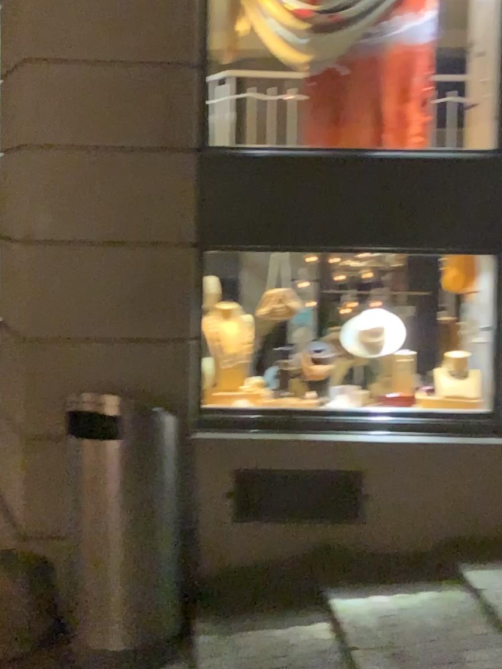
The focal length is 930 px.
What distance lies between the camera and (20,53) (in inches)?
170

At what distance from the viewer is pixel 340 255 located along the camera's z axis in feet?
15.5

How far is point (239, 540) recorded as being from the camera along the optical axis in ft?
15.5

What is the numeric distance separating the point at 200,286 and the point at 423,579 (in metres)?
1.75

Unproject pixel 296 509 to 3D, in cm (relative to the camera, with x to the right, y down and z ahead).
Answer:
(22, 86, 473)

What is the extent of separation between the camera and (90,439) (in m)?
4.05

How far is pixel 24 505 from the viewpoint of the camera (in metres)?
4.72

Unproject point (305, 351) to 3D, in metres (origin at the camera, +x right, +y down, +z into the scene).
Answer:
(0.29, 0.09, 4.99)

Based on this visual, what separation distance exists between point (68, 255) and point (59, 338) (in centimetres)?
41

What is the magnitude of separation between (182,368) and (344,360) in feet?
3.06

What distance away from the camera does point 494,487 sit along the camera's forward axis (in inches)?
188

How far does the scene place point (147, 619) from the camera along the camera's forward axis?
4.15 m

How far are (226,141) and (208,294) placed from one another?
0.78 meters

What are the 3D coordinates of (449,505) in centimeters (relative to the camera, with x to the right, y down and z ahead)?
(98, 84, 478)

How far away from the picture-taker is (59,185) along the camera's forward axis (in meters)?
4.39

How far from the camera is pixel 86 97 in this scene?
4.35 metres
